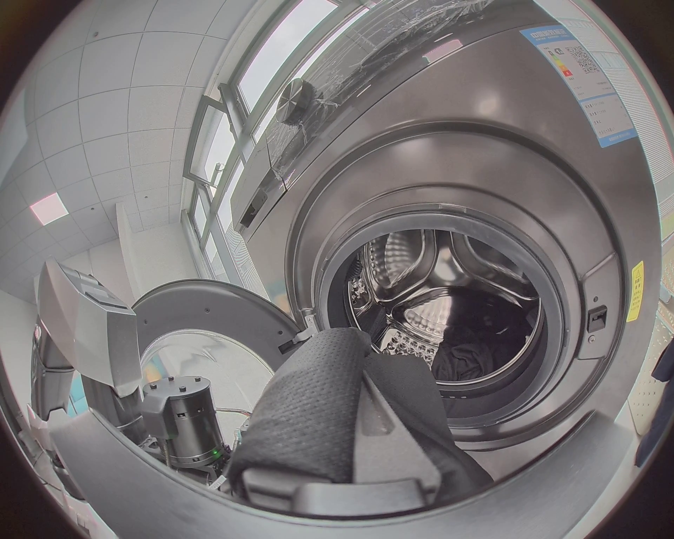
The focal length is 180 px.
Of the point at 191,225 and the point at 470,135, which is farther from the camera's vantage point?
the point at 191,225

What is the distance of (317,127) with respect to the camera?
165mm

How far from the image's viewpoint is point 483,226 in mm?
118

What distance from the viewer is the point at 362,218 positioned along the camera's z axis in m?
0.191

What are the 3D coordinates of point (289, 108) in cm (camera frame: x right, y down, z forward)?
(-5.6, -18.5, 16.4)

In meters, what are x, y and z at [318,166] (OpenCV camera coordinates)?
(-0.022, -0.116, 0.190)

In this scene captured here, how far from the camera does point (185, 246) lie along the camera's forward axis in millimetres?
2911

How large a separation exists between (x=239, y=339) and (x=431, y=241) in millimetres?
447

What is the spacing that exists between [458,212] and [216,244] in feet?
9.728

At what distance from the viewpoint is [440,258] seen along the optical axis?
1.318 ft

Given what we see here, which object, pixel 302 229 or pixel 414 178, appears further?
pixel 302 229

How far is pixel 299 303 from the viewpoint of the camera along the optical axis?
0.327 meters

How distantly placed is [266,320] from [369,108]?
314 millimetres

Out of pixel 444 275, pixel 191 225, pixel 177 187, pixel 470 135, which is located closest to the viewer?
pixel 470 135

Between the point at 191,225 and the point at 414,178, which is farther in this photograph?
the point at 191,225

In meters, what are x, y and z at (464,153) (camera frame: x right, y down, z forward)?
(0.098, -0.090, 0.109)

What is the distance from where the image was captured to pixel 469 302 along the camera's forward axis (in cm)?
39.5

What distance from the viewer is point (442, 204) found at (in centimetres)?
13.5

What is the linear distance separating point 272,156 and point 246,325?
262mm

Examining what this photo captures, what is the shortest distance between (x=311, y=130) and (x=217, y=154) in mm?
2605

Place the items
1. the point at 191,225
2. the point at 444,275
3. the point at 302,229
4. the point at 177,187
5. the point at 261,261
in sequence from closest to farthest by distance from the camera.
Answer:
1. the point at 302,229
2. the point at 261,261
3. the point at 444,275
4. the point at 177,187
5. the point at 191,225

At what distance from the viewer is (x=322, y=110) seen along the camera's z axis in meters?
0.152

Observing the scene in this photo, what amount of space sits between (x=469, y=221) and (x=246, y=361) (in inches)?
13.65
